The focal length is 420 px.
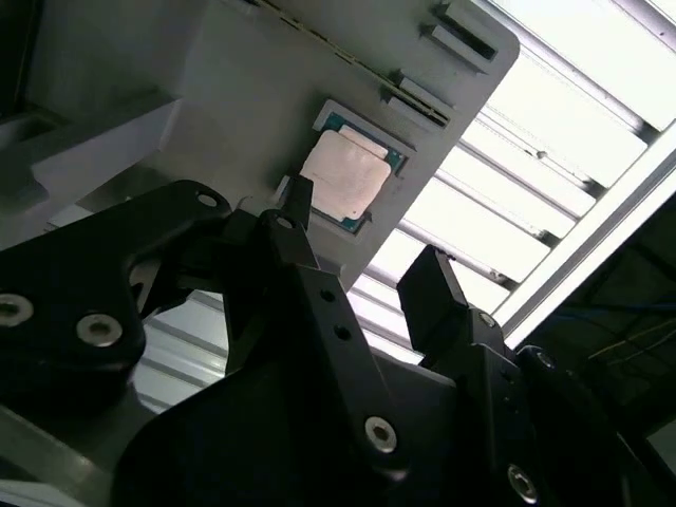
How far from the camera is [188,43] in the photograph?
0.212 meters

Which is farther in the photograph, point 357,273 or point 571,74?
point 357,273

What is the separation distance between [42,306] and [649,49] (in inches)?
11.29

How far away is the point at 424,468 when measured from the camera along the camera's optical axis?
6.8 cm

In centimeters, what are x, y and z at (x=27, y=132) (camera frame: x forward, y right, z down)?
(21.4, -16.0, -6.2)

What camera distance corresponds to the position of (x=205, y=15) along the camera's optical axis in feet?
0.677

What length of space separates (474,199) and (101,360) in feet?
0.783

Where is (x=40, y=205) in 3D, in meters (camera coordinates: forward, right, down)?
(0.116, -0.083, -0.013)

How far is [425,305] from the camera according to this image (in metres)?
0.137

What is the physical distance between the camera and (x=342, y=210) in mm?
240

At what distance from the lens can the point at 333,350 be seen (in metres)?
0.073

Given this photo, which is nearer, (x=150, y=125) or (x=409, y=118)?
(x=150, y=125)

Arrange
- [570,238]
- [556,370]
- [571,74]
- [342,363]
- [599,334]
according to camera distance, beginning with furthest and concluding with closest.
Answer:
[599,334] → [570,238] → [571,74] → [556,370] → [342,363]

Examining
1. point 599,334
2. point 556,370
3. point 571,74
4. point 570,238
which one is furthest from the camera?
point 599,334

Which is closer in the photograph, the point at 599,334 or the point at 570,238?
the point at 570,238

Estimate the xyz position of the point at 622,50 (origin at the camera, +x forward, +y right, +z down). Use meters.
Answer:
(0.220, 0.152, -0.107)

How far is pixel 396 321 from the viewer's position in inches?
12.01

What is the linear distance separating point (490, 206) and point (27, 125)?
0.865 feet

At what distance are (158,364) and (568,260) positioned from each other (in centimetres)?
31.1

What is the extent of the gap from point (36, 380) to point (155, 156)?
209 millimetres

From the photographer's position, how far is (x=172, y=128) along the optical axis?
0.232 meters

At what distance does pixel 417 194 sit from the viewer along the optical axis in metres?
0.251

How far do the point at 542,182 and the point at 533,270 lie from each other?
2.49 inches
